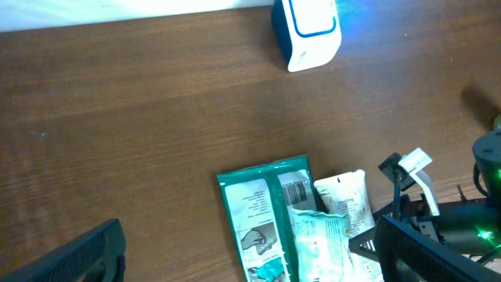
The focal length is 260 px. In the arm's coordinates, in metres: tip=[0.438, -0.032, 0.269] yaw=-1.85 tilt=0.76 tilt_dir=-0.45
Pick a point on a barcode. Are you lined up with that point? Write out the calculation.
Barcode: pixel (294, 190)
Spot straight below the gripper: (218, 220)
Offset right in the image ≈ 0.109 m
Offset up in the image ≈ 0.044 m
Image right, in the arm's axes = (cos(yaw), sin(yaw)) = (cos(-1.85), sin(-1.85)) = (-0.276, -0.961)
Image up, in the arm's axes = (-sin(yaw), cos(yaw)) = (0.961, -0.276)
Move = offset right × image right + offset up × image up = 0.109 × (-0.276, -0.961) + 0.044 × (0.961, -0.276) = (0.012, -0.117) m
Target = tip + move = (0.438, -0.032) + (0.012, -0.117) = (0.450, -0.149) m
Distance to move = √(0.012² + (-0.117)²) = 0.118 m
Lined up (within 0.02 m)? 0.118 ≥ 0.02, so no
